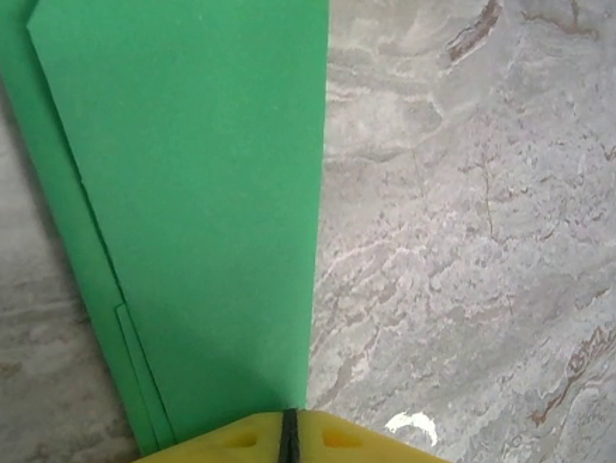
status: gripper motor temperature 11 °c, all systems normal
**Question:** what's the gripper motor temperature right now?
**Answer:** the gripper motor is at 11 °c.

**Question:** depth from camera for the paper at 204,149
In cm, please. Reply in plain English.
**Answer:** Around 7.6 cm.

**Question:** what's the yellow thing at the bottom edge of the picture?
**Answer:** part of the gripper

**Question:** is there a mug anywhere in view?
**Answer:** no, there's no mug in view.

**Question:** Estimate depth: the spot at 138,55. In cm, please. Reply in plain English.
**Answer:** About 6.8 cm.

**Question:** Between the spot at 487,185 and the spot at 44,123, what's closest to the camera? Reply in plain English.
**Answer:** The spot at 44,123 is closer to the camera.

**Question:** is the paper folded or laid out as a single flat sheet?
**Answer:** it's folded, with layers overlapping along one side.

